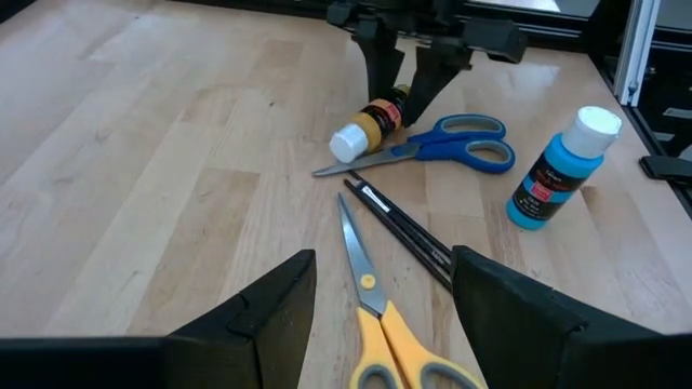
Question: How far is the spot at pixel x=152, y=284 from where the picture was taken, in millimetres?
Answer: 227 mm

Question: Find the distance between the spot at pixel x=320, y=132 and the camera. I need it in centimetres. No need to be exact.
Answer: 33 cm

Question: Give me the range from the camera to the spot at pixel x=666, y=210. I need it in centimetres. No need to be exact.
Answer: 30 cm

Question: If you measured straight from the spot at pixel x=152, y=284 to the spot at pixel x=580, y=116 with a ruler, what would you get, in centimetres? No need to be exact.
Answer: 29 cm

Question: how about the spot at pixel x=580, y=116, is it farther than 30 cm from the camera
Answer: no

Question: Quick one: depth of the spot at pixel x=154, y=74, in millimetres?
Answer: 364 mm

